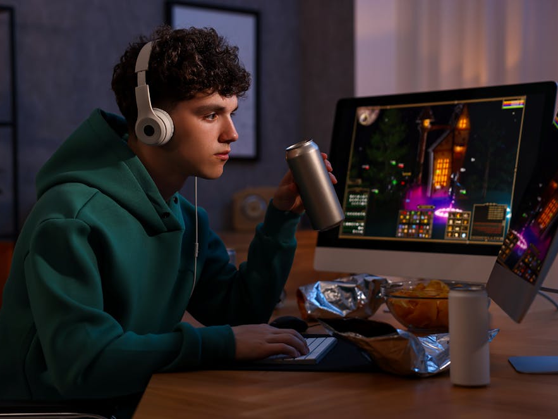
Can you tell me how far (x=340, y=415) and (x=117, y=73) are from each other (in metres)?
0.77

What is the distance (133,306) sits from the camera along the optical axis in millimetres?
1122

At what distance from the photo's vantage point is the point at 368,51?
3.55 meters

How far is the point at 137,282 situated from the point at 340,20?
300 centimetres

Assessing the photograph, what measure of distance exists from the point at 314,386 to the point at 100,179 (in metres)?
0.47

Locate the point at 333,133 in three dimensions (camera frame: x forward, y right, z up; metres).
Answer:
(1.72, 0.13, 0.18)

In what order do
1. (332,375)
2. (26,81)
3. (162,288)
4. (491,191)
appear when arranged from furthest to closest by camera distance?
(26,81), (491,191), (162,288), (332,375)

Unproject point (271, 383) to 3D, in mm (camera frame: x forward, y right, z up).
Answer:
(932, -10, -218)

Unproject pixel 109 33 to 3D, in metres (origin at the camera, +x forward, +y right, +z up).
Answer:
(3.63, -0.84, 0.86)

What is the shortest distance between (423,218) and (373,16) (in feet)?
7.22

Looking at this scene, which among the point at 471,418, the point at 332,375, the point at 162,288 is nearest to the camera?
the point at 471,418

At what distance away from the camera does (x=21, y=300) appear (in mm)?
1107

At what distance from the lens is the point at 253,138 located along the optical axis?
13.0 ft

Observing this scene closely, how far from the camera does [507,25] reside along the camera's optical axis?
2827 millimetres

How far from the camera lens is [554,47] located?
2.65 m

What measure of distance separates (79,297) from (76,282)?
2 centimetres

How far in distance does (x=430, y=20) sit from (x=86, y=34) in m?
1.63

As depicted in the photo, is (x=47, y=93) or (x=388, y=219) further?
(x=47, y=93)

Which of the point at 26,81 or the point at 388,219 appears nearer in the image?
the point at 388,219

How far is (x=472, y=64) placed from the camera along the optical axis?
9.95 feet

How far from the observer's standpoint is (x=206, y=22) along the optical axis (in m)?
3.83

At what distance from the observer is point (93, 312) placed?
0.96 metres

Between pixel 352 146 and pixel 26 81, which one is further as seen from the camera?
pixel 26 81
